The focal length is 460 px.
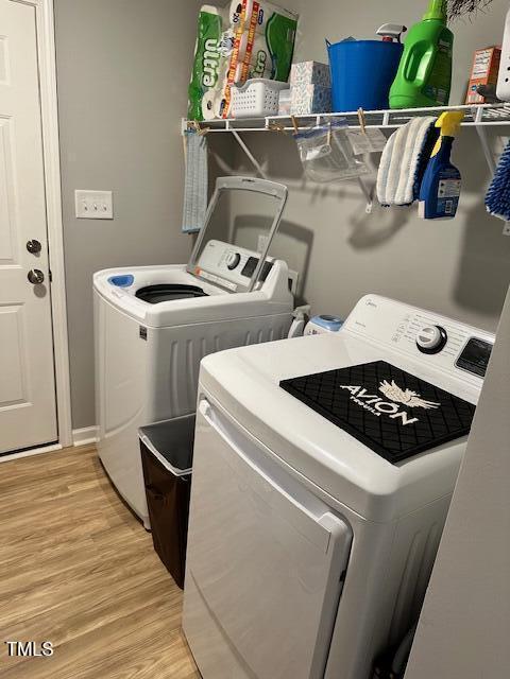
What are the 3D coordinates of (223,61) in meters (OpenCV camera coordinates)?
(-0.14, -1.20, 2.00)

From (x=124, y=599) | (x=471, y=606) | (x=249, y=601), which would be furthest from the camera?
(x=124, y=599)

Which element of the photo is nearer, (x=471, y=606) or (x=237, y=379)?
(x=471, y=606)

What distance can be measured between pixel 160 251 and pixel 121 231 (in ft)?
0.79

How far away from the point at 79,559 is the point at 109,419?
22.1 inches

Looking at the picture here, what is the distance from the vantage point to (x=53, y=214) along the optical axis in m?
2.16

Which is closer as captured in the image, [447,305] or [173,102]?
[447,305]

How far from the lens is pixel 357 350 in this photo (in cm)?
141

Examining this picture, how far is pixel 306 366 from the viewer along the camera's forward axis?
123cm

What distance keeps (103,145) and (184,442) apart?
144 cm

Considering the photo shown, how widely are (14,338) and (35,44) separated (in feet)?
4.25

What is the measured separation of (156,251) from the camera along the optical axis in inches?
98.3

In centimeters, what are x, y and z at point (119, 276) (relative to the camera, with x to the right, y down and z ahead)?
(-60, -28, 204)

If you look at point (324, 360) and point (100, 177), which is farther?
point (100, 177)

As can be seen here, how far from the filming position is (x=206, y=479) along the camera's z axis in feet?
4.05

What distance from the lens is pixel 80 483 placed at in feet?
7.30

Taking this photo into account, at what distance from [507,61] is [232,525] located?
1.19 metres

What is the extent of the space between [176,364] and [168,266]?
746 mm

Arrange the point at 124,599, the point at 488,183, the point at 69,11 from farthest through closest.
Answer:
the point at 69,11 > the point at 124,599 > the point at 488,183

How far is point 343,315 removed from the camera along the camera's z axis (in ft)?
6.44

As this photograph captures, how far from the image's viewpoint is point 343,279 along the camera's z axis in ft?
6.32

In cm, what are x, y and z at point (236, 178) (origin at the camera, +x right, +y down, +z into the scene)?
(-8, -72, 207)

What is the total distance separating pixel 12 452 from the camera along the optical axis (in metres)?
2.38
